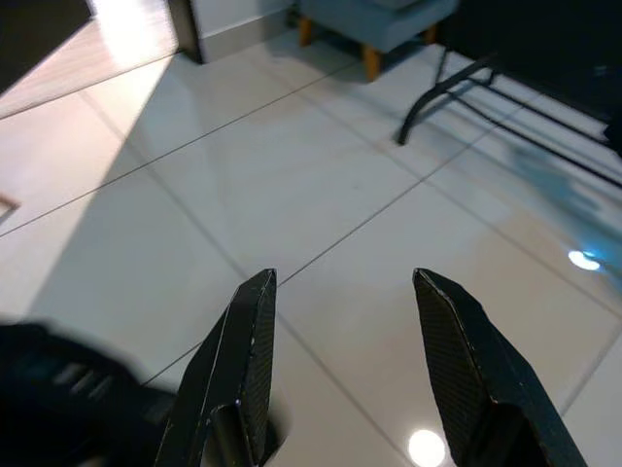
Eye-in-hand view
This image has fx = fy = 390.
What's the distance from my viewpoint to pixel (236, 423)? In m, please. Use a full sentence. The z-distance from the camera to pixel (236, 423) is 0.066 metres.
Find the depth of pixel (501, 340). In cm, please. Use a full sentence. Measured from the camera, pixel (501, 340) is 7.7 centimetres away.
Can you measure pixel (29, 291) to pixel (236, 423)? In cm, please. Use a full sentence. As the crow flies, pixel (29, 291) to pixel (236, 423) is 96.8 centimetres.
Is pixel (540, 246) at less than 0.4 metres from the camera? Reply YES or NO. NO
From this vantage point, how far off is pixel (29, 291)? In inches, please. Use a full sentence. In camera coordinates, pixel (29, 291) has a depth of 32.5 inches.
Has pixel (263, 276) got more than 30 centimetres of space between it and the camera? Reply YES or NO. NO
